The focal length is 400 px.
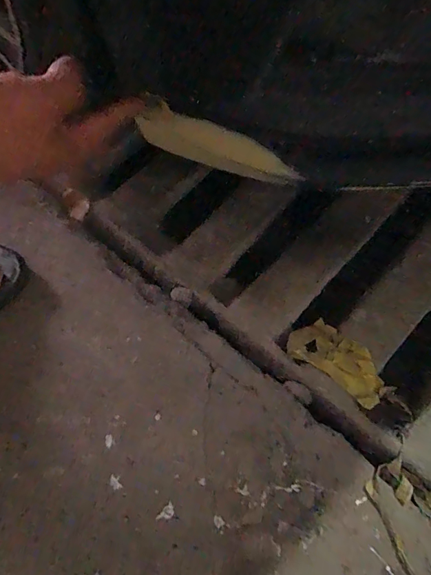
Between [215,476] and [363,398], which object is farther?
[363,398]

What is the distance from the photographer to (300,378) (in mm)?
470

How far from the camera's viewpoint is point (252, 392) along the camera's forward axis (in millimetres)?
446

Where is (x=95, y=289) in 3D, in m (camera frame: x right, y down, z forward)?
(-0.148, 0.002, 0.488)

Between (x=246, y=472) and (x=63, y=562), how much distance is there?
7.38 inches

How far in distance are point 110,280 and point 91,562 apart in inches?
11.53

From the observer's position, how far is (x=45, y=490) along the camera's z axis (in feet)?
1.286

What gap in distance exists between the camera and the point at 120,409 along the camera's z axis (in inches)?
16.63

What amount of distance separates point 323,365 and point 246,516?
185 mm

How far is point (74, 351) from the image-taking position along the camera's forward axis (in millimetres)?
444

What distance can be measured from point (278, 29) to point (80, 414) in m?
0.388

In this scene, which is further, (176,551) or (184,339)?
(184,339)

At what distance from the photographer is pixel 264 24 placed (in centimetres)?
26.5

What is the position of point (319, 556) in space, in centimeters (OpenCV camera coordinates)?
(10.0, 25.8, 38.0)

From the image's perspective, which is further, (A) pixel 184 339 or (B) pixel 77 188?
(B) pixel 77 188

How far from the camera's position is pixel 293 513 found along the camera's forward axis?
1.295 ft

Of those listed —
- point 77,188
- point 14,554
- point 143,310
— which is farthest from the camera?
point 77,188

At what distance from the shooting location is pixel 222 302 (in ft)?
1.698

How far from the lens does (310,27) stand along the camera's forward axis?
9.87 inches

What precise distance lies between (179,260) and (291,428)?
0.838 feet

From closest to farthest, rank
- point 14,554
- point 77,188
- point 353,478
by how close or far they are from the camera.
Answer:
point 14,554, point 353,478, point 77,188

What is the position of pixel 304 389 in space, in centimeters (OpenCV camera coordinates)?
(10.5, 12.0, 46.7)

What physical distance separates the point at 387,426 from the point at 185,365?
0.790 feet
